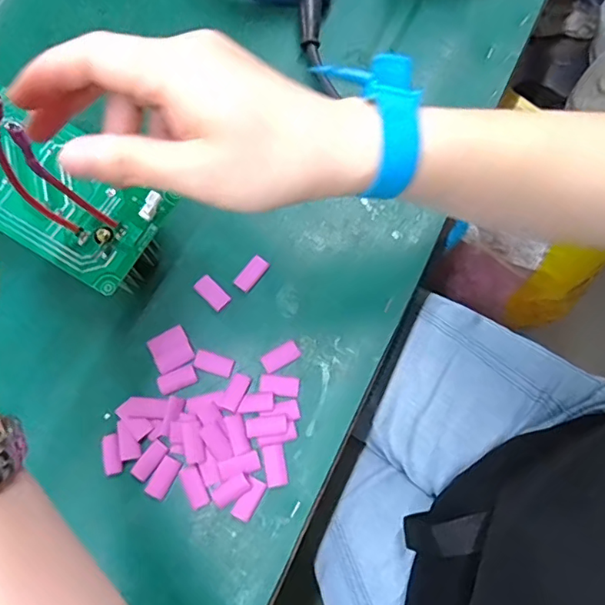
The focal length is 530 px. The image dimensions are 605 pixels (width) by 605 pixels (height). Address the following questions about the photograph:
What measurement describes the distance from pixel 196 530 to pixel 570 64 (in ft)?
4.49

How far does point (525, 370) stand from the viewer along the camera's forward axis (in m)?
0.51

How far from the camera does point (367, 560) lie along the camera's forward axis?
479 mm

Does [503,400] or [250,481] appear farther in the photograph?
[503,400]

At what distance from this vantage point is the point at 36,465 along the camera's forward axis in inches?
12.58

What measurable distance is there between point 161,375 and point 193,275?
7.1 cm

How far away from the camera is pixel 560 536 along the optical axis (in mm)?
253

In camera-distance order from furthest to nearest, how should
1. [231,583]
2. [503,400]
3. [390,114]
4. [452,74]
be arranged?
1. [503,400]
2. [452,74]
3. [231,583]
4. [390,114]

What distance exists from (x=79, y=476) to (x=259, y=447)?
0.367 ft

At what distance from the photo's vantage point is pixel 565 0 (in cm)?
122.2

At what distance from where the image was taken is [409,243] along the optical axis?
14.71 inches

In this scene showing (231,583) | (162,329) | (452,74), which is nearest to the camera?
(231,583)

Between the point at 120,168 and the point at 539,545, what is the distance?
26.3 cm

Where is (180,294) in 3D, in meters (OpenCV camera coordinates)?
(-0.083, -0.005, 0.359)

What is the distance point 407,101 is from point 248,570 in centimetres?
27.1

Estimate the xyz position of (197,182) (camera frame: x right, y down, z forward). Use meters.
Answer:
(-0.044, -0.050, 0.222)

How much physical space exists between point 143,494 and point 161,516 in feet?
0.06

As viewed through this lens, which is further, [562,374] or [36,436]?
[562,374]

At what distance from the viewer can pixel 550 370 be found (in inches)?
20.23

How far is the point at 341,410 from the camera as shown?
0.34 meters

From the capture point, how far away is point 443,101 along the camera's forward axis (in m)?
0.41

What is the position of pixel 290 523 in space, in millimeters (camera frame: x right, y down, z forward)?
(-8, 134, 320)

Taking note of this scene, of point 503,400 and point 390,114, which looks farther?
point 503,400
